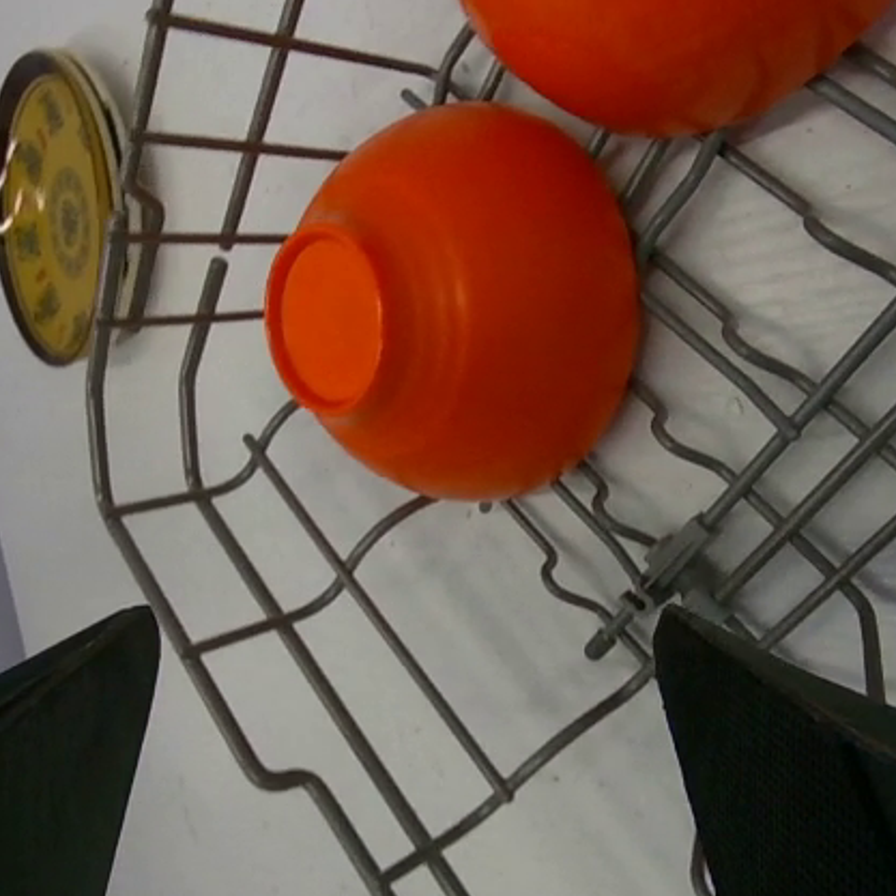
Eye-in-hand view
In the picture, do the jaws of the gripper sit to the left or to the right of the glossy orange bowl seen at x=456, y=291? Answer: Left
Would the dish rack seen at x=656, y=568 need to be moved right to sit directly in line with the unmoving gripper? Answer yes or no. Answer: No
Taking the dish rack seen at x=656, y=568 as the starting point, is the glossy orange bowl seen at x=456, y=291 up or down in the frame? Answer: Up
